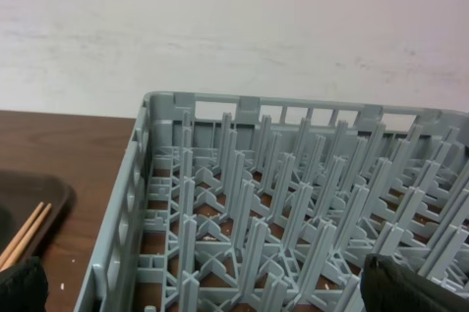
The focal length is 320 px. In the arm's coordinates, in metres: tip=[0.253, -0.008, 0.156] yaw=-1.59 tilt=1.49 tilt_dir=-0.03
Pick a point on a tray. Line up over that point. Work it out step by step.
Tray: at (10, 191)
Where the gripper would land: below the image
Error right in the image ≈ -0.221 m
Error up in the image ≈ 0.256 m
Image right, in the arm's axes = (cos(yaw), sin(yaw)) = (cos(-1.59), sin(-1.59)) = (-0.019, -1.000)
Image up, in the arm's axes = (-sin(yaw), cos(yaw)) = (1.000, -0.019)
Move = error right · image right + error up · image up = -0.221 · (-0.019, -1.000) + 0.256 · (1.000, -0.019) = (0.260, 0.216) m
Goal = tip + move = (0.253, -0.008) + (0.260, 0.216) = (0.513, 0.208) m
Distance to move = √(0.260² + 0.216²) = 0.338 m
Already lined up (within 0.02 m)? 0.338 ≥ 0.02, so no
